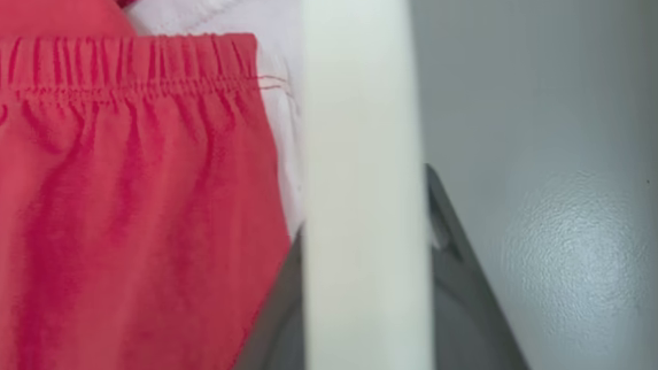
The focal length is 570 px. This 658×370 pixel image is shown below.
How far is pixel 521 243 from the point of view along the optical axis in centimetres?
18.2

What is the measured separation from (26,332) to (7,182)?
40 millimetres

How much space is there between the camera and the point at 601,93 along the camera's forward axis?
0.18 metres

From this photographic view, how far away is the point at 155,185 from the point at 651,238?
150 millimetres

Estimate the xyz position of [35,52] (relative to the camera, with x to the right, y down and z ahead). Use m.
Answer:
(-0.075, -0.034, 0.144)

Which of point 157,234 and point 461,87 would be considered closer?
point 157,234

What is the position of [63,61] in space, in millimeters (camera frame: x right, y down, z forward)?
(-68, -32, 145)

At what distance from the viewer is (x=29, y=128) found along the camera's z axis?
148 millimetres

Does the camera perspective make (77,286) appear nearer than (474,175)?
Yes

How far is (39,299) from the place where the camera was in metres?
0.15

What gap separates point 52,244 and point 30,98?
0.04m

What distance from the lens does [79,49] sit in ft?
0.47

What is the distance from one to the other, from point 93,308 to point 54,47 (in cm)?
6.8

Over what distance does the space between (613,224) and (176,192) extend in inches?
5.27

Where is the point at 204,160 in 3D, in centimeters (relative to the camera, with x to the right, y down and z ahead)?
(-3.2, -0.7, 15.1)

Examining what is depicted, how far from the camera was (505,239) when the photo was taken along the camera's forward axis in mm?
183

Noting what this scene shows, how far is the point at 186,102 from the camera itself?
15.0 cm

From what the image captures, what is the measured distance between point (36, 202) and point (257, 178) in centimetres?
5.7

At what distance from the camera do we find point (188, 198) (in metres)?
0.15

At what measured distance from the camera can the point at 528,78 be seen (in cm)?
18.3
